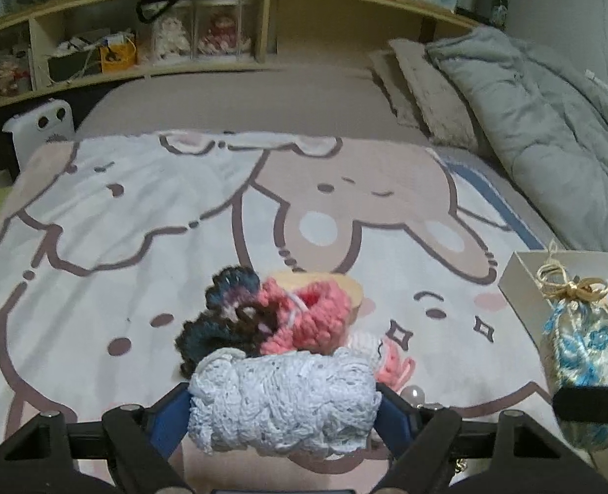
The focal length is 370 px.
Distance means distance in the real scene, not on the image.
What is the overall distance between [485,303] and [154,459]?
386 millimetres

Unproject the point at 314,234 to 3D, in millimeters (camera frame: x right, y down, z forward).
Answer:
(12, -14, 414)

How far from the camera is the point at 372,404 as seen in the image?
117 millimetres

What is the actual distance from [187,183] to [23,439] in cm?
43.5

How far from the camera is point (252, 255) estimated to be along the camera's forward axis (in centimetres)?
37.0

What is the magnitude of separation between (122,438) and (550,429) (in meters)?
0.340

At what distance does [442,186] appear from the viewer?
0.550 metres

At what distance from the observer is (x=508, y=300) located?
14.94 inches

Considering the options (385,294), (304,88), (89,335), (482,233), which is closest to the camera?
(89,335)

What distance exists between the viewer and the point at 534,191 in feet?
2.036

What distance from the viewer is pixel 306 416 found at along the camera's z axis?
11.4cm

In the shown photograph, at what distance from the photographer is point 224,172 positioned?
1.644 feet

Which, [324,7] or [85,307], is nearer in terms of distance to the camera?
[85,307]

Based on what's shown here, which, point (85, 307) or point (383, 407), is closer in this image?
point (383, 407)

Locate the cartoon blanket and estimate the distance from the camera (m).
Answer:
(85, 239), 0.349 m

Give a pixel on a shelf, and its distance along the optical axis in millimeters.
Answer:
(184, 33), 980 millimeters

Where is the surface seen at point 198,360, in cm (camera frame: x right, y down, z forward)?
(-7.1, 7.6, 23.2)

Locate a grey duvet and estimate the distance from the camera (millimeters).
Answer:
(554, 131), 645 millimeters

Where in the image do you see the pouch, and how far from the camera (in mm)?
(584, 364), 136 mm

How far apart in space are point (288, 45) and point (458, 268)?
114.7 centimetres

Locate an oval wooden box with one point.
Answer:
(346, 289)

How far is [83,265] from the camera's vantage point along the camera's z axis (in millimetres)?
317
